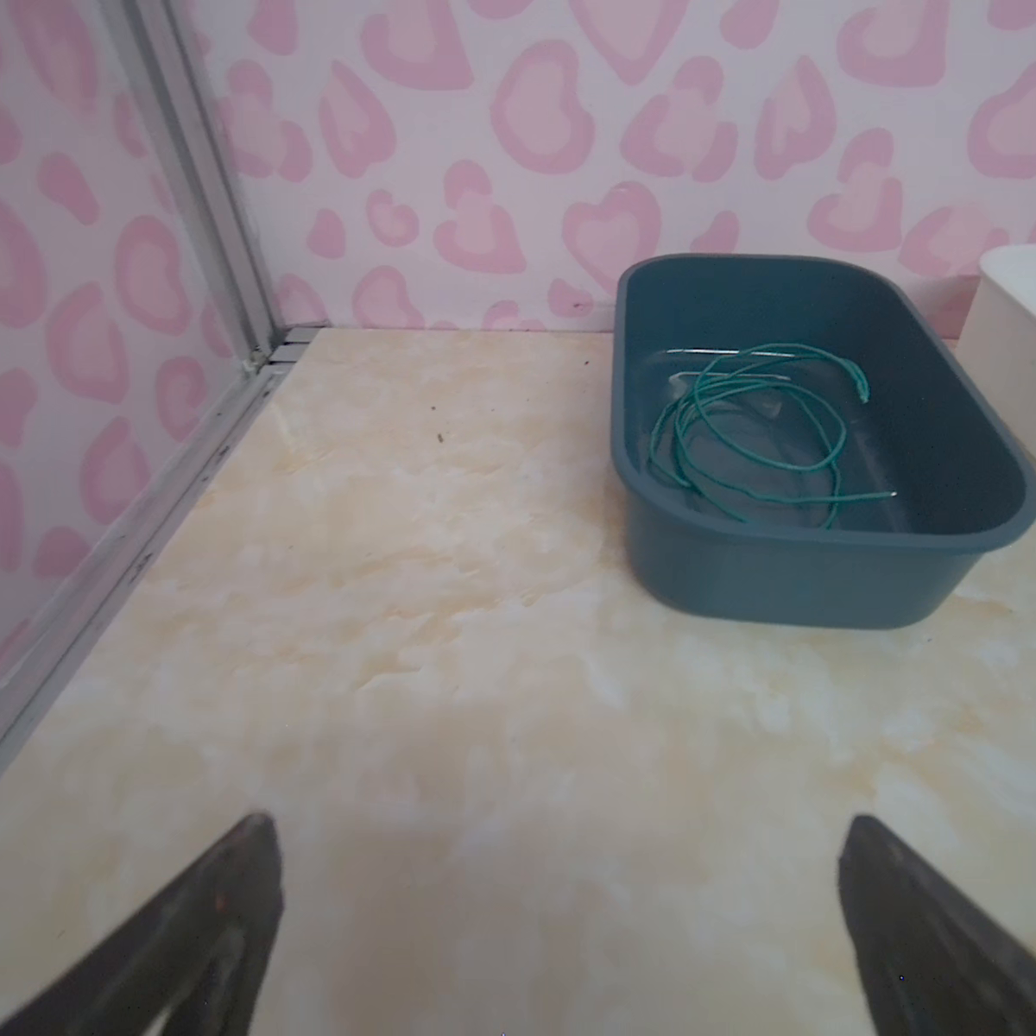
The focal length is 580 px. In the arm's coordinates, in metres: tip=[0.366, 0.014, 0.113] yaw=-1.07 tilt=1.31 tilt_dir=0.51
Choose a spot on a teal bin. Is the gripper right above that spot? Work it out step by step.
Teal bin: at (797, 575)
Where the gripper would land: (551, 1009)
Offset right in the image: about 0.093 m
Offset up in the image: about 0.112 m
Image right, in the arm's axes = (cos(yaw), sin(yaw)) = (cos(-1.07), sin(-1.07)) = (0.480, -0.877)
Image up, in the arm's axes = (-sin(yaw), cos(yaw)) = (0.877, 0.480)
Move = offset right * image right + offset up * image up = 0.093 * (0.480, -0.877) + 0.112 * (0.877, 0.480) = (0.143, -0.028) m
Goal = tip + move = (0.366, 0.014) + (0.143, -0.028) = (0.509, -0.014) m
Length of the move = sqrt(0.143^2 + (-0.028)^2) = 0.146 m
Lined up (within 0.02 m)? 0.146 >= 0.02, so no
